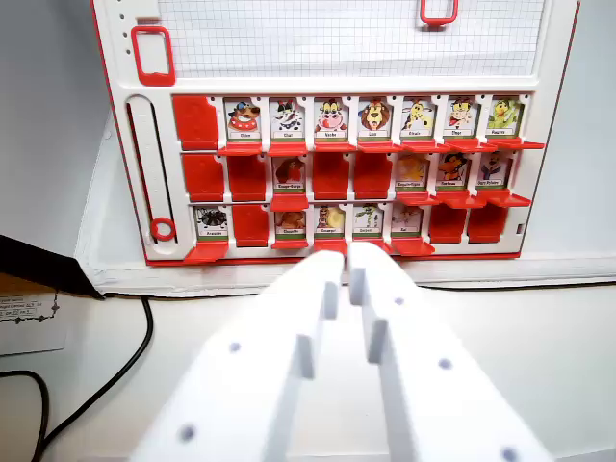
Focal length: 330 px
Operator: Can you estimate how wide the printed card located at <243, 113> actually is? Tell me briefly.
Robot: The physical width of the printed card located at <243, 113> comes out to 2.4cm.
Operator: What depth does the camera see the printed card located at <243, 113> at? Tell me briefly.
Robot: The printed card located at <243, 113> sits 24.4cm from the camera.
